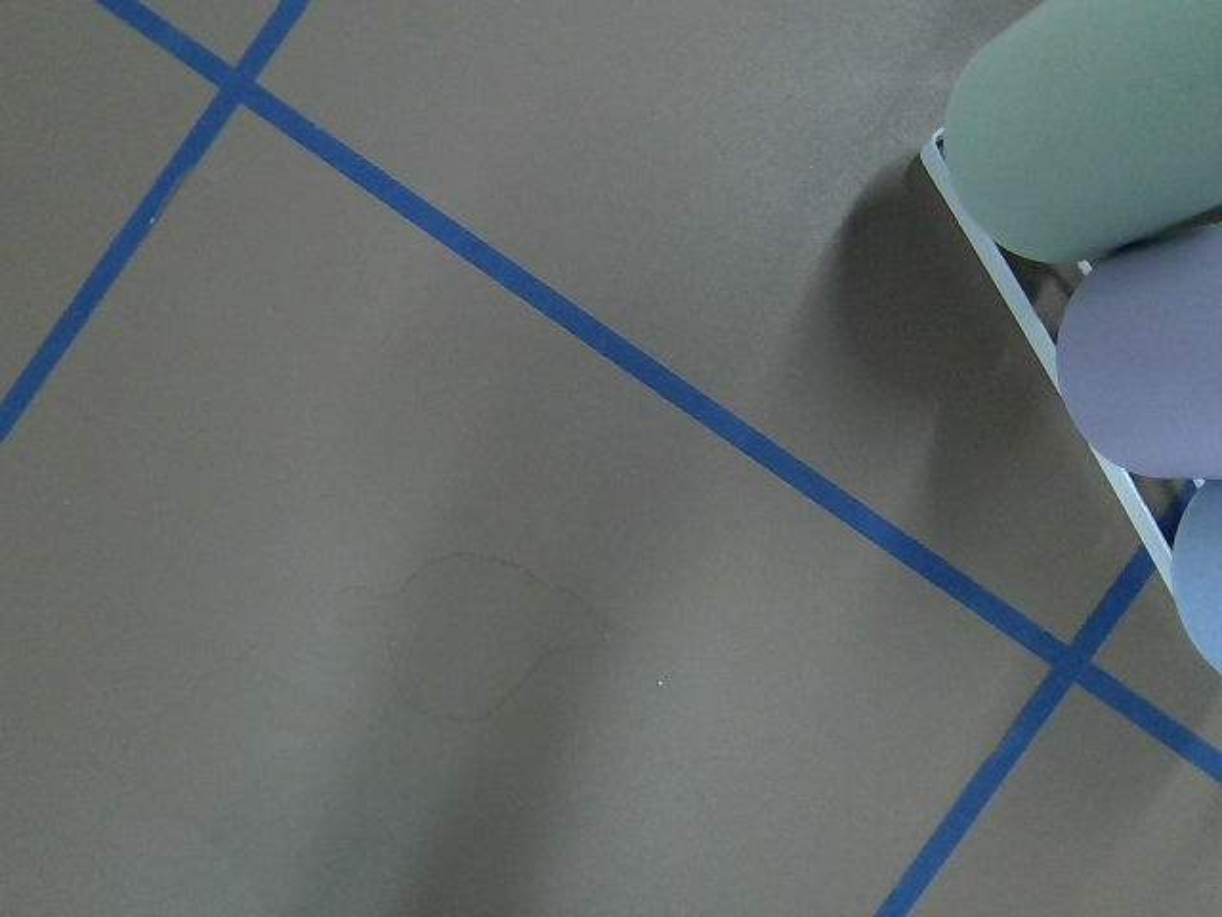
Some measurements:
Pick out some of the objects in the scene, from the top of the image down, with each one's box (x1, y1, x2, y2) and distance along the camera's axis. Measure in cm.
green cup: [943, 0, 1222, 264]; 22.6 cm
light blue cup: [1172, 481, 1222, 671]; 27.0 cm

